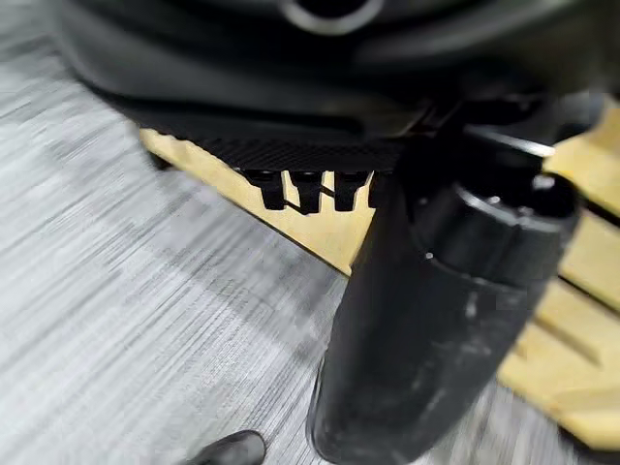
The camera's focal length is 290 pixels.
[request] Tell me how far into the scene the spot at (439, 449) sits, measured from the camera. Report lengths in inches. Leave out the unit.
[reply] 22.2
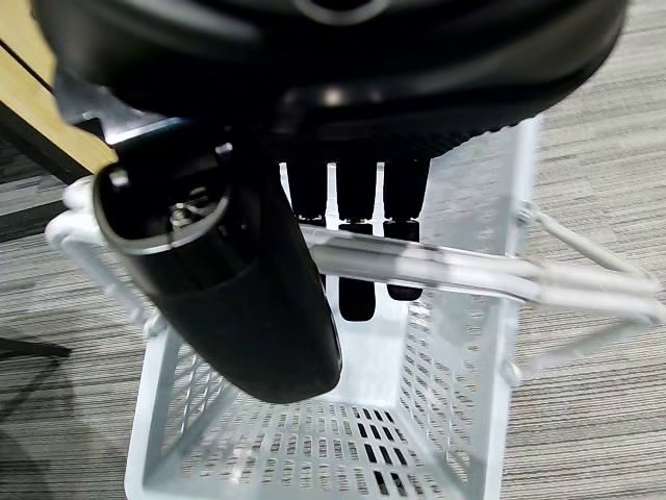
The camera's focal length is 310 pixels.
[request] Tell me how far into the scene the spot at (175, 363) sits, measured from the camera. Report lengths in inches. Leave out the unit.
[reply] 8.5
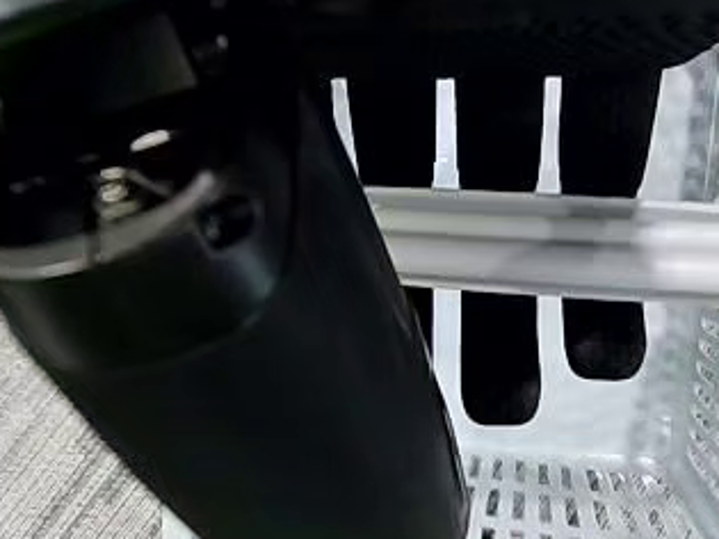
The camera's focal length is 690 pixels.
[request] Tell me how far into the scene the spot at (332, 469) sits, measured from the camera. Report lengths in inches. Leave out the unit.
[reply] 2.6
